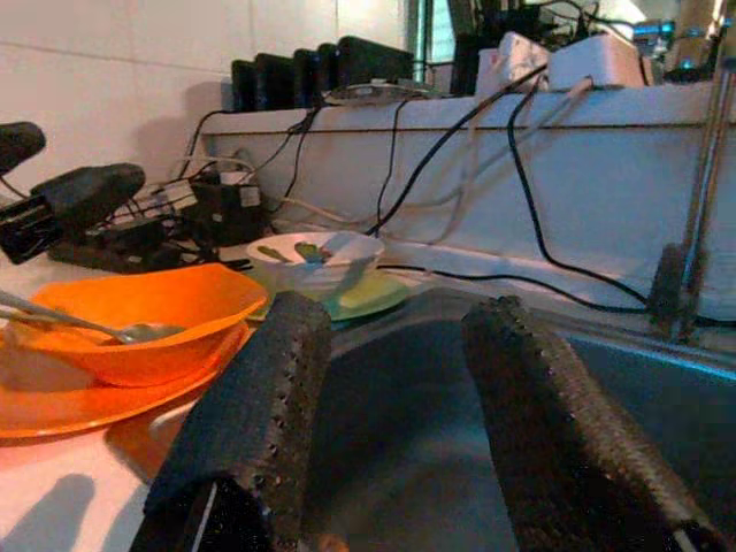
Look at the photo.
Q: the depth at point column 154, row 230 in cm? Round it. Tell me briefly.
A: 70 cm.
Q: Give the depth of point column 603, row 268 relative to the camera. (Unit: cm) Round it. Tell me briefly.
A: The camera is 51 cm from point column 603, row 268.
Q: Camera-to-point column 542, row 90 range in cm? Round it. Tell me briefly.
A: Maybe 50 cm.
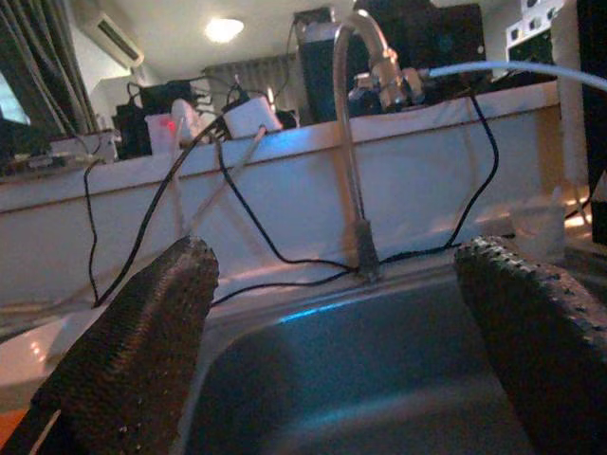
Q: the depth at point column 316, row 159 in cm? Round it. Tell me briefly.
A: 57 cm.
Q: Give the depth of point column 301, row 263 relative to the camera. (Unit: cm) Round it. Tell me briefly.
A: The camera is 59 cm from point column 301, row 263.
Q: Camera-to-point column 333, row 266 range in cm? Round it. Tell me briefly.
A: Maybe 59 cm.
